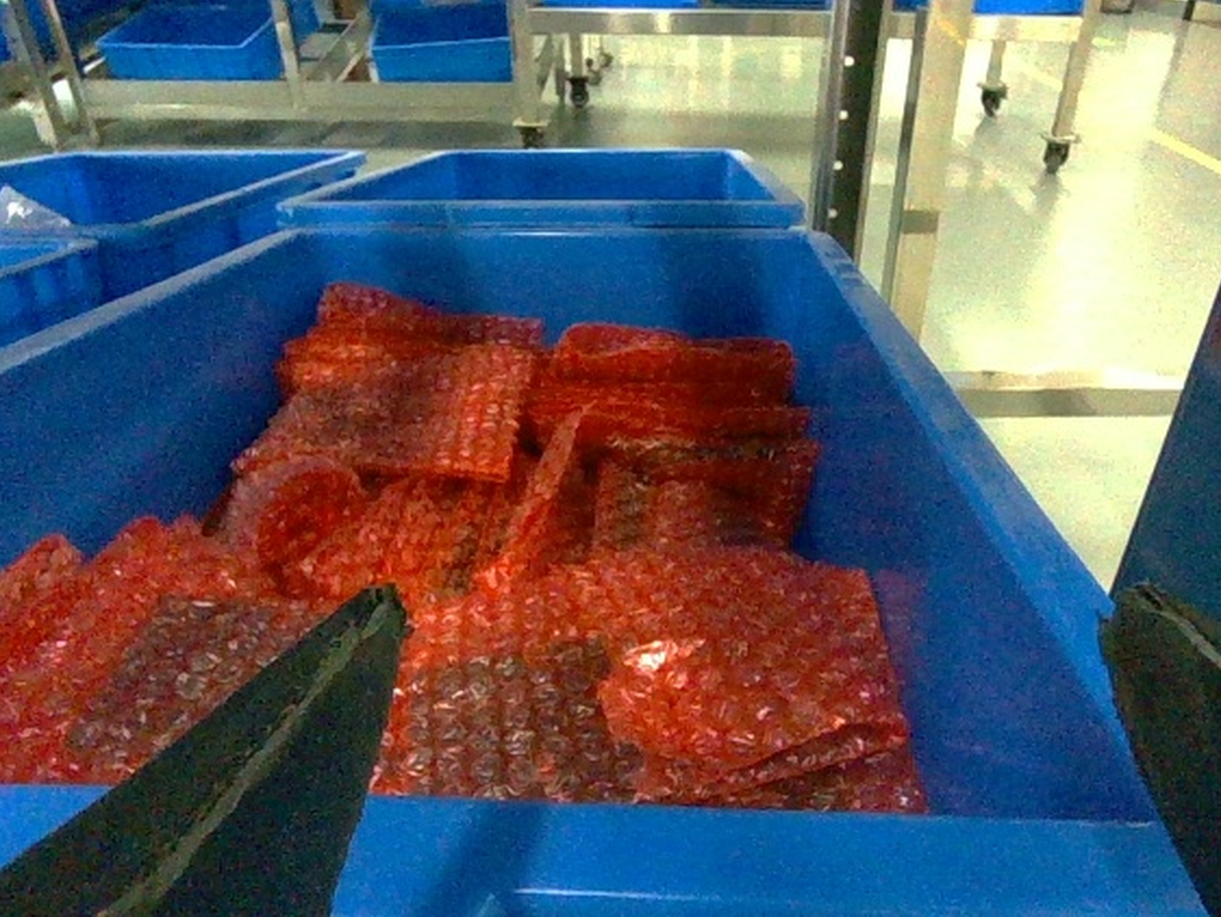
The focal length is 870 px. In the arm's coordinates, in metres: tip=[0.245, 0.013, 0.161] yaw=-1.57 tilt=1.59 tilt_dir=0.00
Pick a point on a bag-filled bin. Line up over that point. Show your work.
Bag-filled bin: pixel (826, 861)
Where the gripper would land: (728, 858)
Gap right in the picture ≈ 0.014 m
Gap up in the picture ≈ 0.000 m
Picture right, in the arm's axes = (cos(yaw), sin(yaw)) = (cos(-1.57), sin(-1.57)) = (0.001, -1.000)
Picture up, in the arm's axes = (-sin(yaw), cos(yaw)) = (1.000, 0.001)
Move = gap right * picture right + gap up * picture up = 0.014 * (0.001, -1.000) + 0.000 * (1.000, 0.001) = (0.000, -0.014) m
New position = tip + move = (0.245, 0.013) + (0.000, -0.014) = (0.245, -0.001) m
Distance to move = sqrt(0.000^2 + (-0.014)^2) = 0.014 m
Lined up before moving (within 0.02 m)? 0.014 < 0.02, so yes
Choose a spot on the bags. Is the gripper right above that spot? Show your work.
Bags: pixel (520, 570)
Where the gripper would land: (728, 858)
Gap right in the picture ≈ -0.067 m
Gap up in the picture ≈ 0.179 m
Picture right, in the arm's axes = (cos(yaw), sin(yaw)) = (cos(-1.57), sin(-1.57)) = (0.001, -1.000)
Picture up, in the arm's axes = (-sin(yaw), cos(yaw)) = (1.000, 0.001)
Move = gap right * picture right + gap up * picture up = -0.067 * (0.001, -1.000) + 0.179 * (1.000, 0.001) = (0.179, 0.067) m
New position = tip + move = (0.245, 0.013) + (0.179, 0.067) = (0.424, 0.080) m
Distance to move = sqrt(0.179^2 + 0.067^2) = 0.191 m
Lined up (within 0.02 m)? 0.191 >= 0.02, so no
